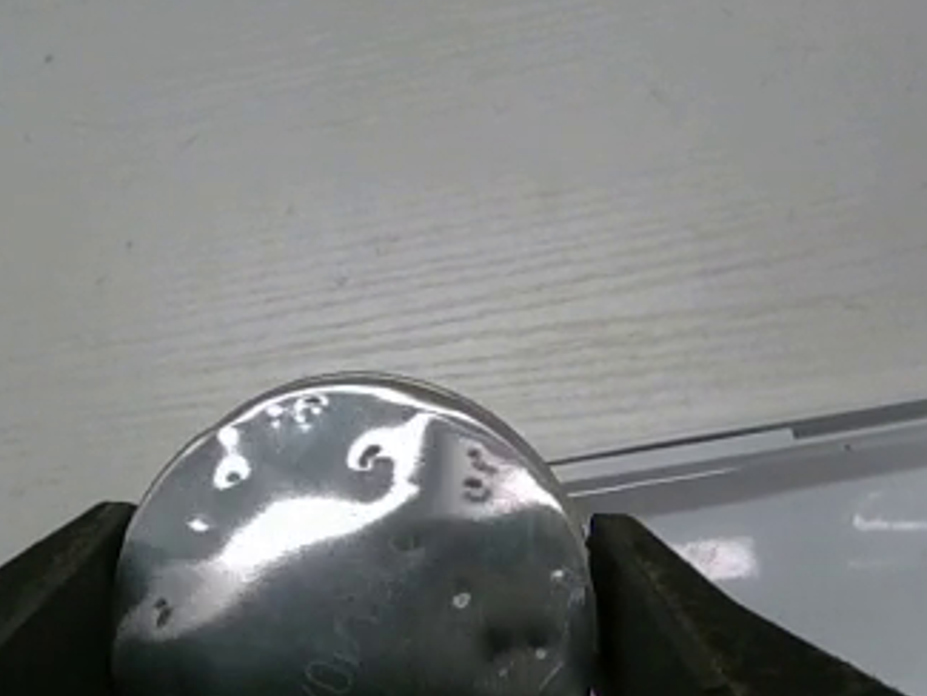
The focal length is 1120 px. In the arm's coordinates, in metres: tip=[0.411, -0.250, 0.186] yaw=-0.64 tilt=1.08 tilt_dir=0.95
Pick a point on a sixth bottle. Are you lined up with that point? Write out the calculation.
Sixth bottle: at (355, 657)
Spot straight below the gripper: (363, 535)
Offset right in the picture ≈ 0.001 m
Offset up in the picture ≈ -0.015 m
Picture right, in the arm's axes = (cos(yaw), sin(yaw)) = (cos(-0.64), sin(-0.64)) = (0.802, -0.597)
Picture up, in the arm's axes = (-sin(yaw), cos(yaw)) = (0.597, 0.802)
Move = offset right × picture right + offset up × picture up = 0.001 × (0.802, -0.597) + (-0.015) × (0.597, 0.802) = (-0.008, -0.013) m
Goal = tip + move = (0.411, -0.250) + (-0.008, -0.013) = (0.403, -0.263) m
Distance to move = √((-0.008)² + (-0.013)²) = 0.015 m
Lined up (within 0.02 m)? 0.015 < 0.02, so yes
